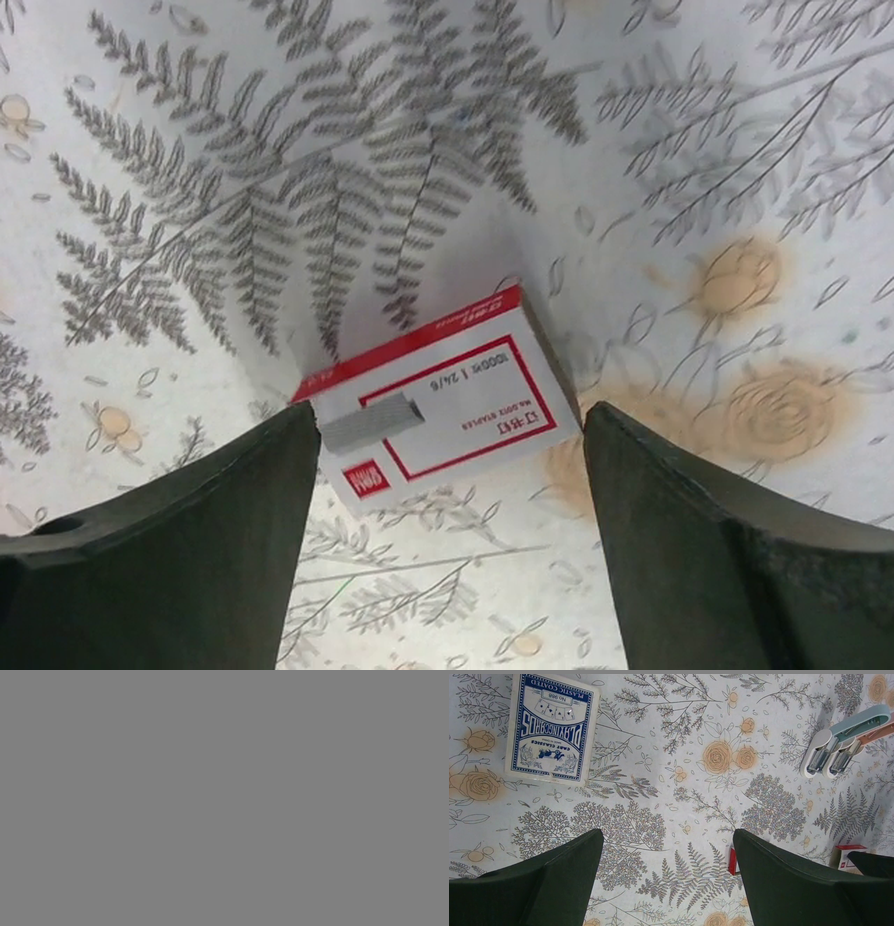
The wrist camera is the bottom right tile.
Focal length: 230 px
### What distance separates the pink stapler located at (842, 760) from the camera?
Approx. 322 millimeters

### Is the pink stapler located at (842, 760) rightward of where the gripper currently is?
Yes

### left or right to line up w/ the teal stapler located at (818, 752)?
Right

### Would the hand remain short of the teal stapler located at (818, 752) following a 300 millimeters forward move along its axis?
No

